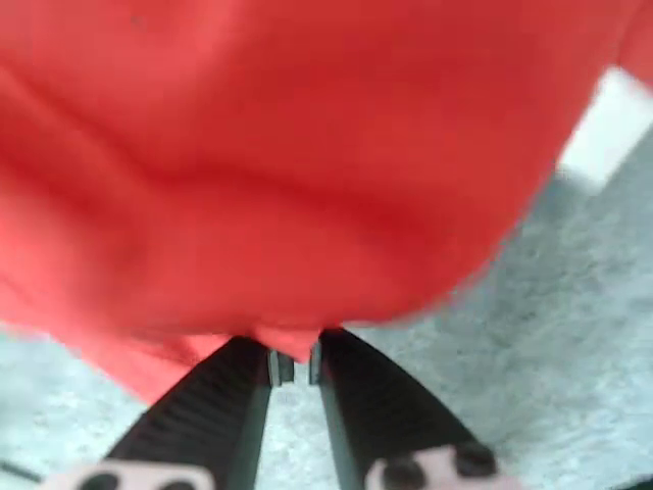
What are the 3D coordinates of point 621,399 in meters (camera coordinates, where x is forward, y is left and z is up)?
(0.171, -0.110, -0.057)

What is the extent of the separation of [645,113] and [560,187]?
22 millimetres

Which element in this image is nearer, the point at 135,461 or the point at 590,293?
the point at 135,461

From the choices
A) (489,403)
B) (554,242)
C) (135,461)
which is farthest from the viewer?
(489,403)

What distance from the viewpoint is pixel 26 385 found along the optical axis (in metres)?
0.133

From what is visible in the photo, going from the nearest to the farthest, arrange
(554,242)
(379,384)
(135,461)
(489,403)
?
(135,461) < (379,384) < (554,242) < (489,403)

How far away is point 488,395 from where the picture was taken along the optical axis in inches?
6.29

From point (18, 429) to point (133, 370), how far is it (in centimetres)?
5.6

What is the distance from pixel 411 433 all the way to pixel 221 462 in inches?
1.34

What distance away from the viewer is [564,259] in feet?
0.409

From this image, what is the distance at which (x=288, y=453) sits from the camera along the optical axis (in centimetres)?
16.9

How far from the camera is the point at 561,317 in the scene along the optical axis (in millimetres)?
139

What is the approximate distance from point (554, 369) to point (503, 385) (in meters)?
0.017

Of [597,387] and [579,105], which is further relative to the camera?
[597,387]

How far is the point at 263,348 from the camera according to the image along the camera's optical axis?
115mm

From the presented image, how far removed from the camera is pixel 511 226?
0.106m

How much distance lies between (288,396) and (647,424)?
0.147 metres

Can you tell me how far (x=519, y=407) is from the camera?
6.56 inches

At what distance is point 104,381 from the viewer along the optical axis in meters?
0.135

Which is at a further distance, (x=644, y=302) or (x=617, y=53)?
(x=644, y=302)

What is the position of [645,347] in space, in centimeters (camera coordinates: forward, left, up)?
(15.2, -10.6, -3.3)

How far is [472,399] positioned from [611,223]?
0.076m

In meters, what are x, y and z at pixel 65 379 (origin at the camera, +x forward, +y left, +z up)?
(0.133, 0.075, -0.038)
